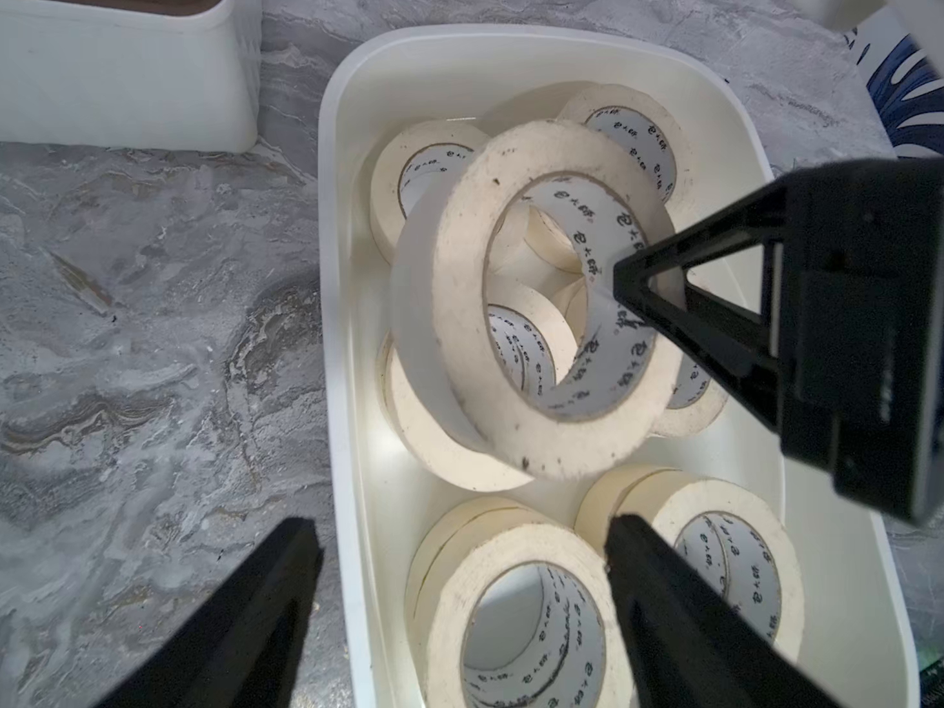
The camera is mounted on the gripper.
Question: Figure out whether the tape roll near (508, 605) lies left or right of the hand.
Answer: right

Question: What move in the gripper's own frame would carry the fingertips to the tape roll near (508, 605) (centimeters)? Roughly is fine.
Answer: right: 3 centimeters; down: 21 centimeters; forward: 11 centimeters

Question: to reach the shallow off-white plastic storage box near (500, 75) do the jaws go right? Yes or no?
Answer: yes

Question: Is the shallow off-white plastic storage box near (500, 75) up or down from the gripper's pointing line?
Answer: up

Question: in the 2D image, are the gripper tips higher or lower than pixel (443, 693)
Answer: higher

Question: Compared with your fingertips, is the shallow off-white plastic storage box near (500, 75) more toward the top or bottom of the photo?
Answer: top

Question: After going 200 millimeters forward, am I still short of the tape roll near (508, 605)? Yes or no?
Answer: no

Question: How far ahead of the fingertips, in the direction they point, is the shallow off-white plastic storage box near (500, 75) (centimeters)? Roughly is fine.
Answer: 30 centimeters

